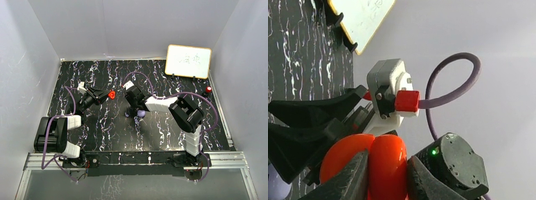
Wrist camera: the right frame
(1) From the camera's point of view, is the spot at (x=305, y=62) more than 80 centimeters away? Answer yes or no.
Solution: No
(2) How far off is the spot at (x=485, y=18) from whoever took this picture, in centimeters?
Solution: 85.9 centimeters or so.
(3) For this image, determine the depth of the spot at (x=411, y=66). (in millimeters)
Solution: Approximately 864 millimeters.
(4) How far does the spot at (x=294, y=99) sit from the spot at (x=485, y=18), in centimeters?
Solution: Best guess: 65.9 centimeters.
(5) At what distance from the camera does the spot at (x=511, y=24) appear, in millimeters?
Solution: 852 millimeters.
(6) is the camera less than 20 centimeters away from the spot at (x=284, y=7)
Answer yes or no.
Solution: No
